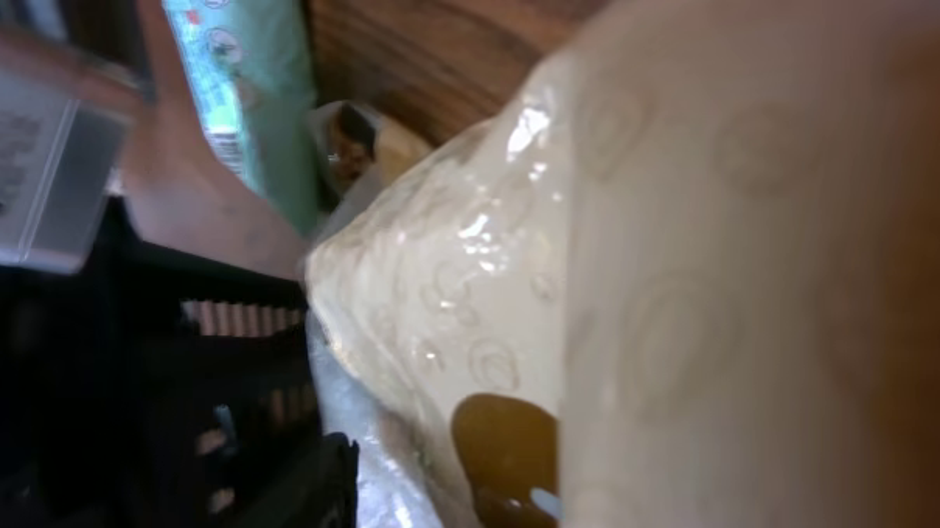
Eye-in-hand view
Question: Say how far the tool tip is from the teal foil packet seen at (240,36). I need it in mm. A rough figure will do. Number only.
Answer: 161

